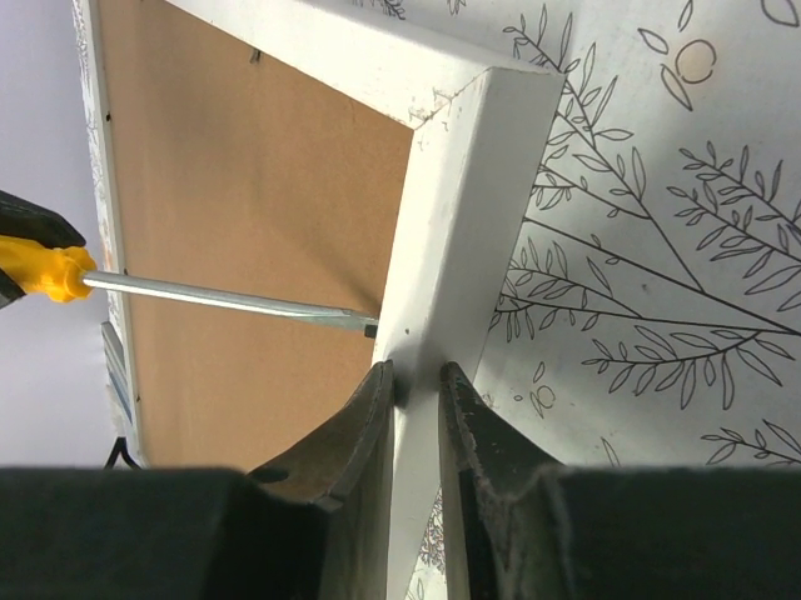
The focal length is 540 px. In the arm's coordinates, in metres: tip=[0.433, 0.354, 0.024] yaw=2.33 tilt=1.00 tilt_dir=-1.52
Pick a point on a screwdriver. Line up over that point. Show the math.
Screwdriver: at (55, 271)
Where the gripper would land: (468, 355)
Error right in the image ≈ -0.075 m
Error up in the image ≈ 0.027 m
Image right, in the arm's axes = (cos(yaw), sin(yaw)) = (cos(2.33), sin(2.33)) = (-0.688, 0.725)
Image up, in the arm's axes = (-sin(yaw), cos(yaw)) = (-0.725, -0.688)
Move = error right * image right + error up * image up = -0.075 * (-0.688, 0.725) + 0.027 * (-0.725, -0.688) = (0.032, -0.073) m
Goal = tip + move = (0.433, 0.354) + (0.032, -0.073) = (0.465, 0.281) m
Distance to move = sqrt(0.032^2 + (-0.073)^2) = 0.080 m
Already lined up (within 0.02 m)? 0.080 >= 0.02, so no
